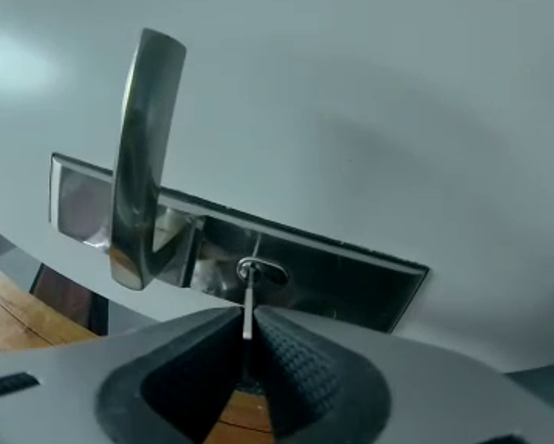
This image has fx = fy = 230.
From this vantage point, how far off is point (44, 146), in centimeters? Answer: 14.5 cm
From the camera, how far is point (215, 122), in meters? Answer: 0.143 m
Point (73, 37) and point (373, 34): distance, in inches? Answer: 9.2 in
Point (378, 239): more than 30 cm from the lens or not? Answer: Nope
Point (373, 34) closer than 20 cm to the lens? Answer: Yep
